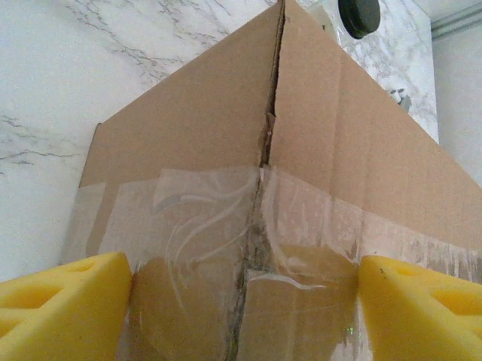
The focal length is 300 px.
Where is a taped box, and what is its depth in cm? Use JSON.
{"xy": [265, 168], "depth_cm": 7.0}
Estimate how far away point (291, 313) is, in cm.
7.1
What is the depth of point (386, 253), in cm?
10.4
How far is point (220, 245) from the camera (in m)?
0.072
